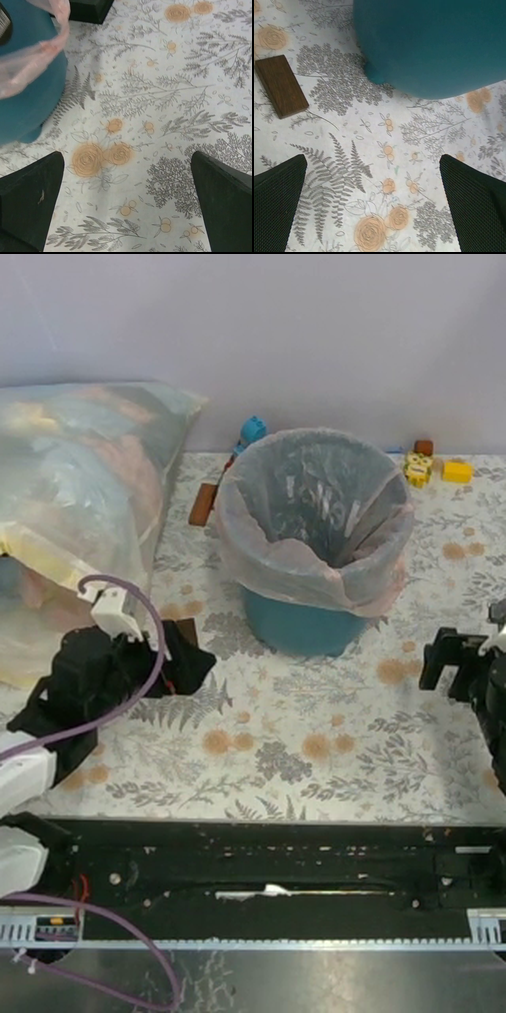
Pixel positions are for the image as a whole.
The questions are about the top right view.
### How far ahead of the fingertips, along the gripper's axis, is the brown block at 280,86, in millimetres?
92 millimetres from the fingertips.

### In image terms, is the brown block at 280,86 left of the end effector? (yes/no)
Yes

